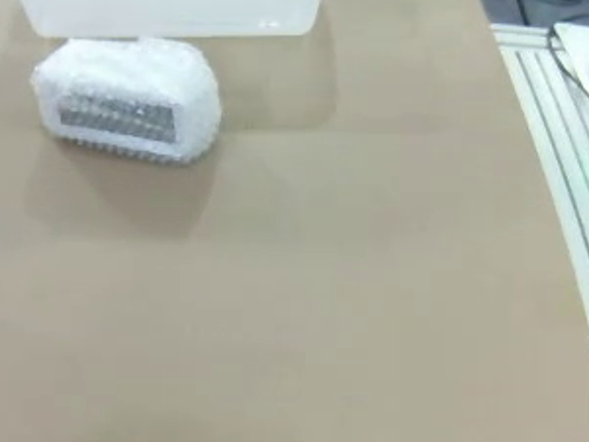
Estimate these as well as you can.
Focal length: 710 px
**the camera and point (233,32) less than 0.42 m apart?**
No

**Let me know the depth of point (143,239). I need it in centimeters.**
55.9 cm

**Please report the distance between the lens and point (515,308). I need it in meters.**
0.550 m

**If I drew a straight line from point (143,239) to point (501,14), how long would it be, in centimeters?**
203.5 cm

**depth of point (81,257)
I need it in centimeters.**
54.3 cm

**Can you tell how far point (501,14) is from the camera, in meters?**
2.277 m

